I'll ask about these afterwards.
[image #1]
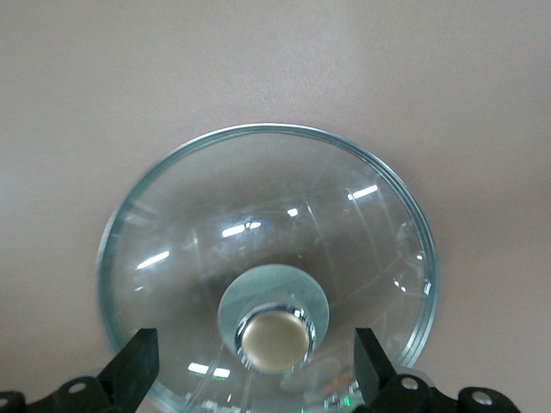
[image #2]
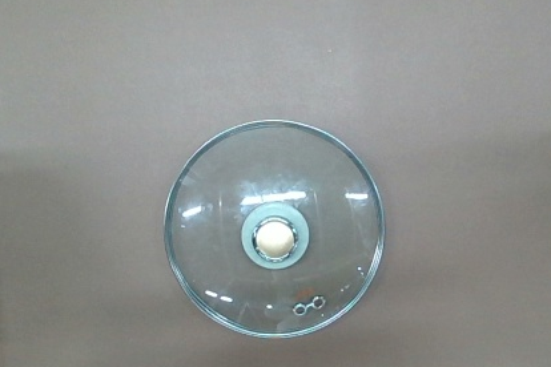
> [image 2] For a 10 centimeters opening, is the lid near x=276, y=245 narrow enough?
no
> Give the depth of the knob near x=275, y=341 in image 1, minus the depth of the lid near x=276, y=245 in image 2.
-32.6 centimeters
